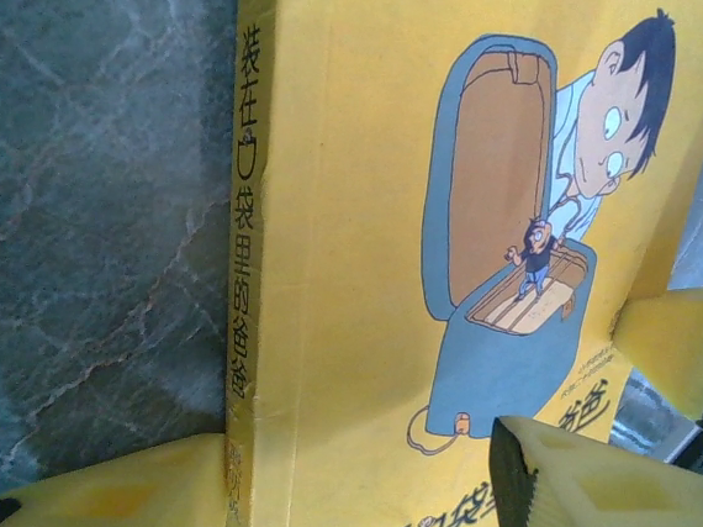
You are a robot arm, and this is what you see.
Operator: At what distance from the camera does the surface at 391,473 appear?
Robot: About 10.8 cm.
Operator: how far is the surface at 305,61 from the surface at 165,298 in real life
Robot: About 4.2 cm.
Operator: So how far away from us is the surface at 593,389 in this picture?
Robot: About 16.1 cm.
Operator: Guess how far the surface at 105,512 is from the lens.
Robot: About 6.9 cm.
Operator: Estimate depth: the surface at 259,89.
Robot: About 6.7 cm.
